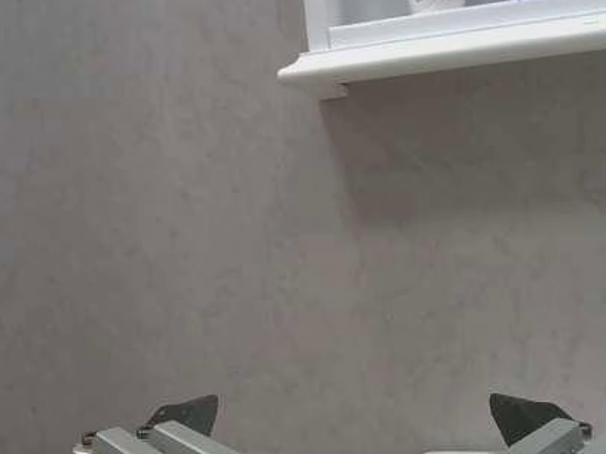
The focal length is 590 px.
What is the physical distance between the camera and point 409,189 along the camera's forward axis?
0.572 meters

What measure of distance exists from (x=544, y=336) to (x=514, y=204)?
13.3cm

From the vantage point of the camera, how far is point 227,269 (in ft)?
2.077

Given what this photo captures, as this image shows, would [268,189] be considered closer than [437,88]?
No

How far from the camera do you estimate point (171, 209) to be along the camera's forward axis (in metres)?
0.643

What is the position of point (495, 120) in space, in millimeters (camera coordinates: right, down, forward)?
(179, -98, 544)

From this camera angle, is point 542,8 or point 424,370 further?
point 424,370

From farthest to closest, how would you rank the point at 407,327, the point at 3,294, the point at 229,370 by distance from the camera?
the point at 3,294
the point at 229,370
the point at 407,327

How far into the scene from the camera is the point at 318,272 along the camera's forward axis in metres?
0.606

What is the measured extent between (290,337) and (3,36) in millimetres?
461

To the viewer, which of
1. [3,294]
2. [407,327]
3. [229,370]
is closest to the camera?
[407,327]

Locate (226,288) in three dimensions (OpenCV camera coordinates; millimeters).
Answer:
(-83, 68, 636)

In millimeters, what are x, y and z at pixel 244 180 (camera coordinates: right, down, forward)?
(-60, -48, 616)

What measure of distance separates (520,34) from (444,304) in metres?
0.265

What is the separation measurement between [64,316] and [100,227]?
0.122 m

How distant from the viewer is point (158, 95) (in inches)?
24.87

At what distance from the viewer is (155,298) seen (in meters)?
0.661

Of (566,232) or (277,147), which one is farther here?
(277,147)

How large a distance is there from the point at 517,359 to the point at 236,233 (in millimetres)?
315

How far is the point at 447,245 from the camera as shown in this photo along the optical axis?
1.864ft

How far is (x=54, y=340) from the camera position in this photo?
703 mm

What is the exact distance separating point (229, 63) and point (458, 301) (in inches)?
13.11

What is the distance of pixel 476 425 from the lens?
0.581 m
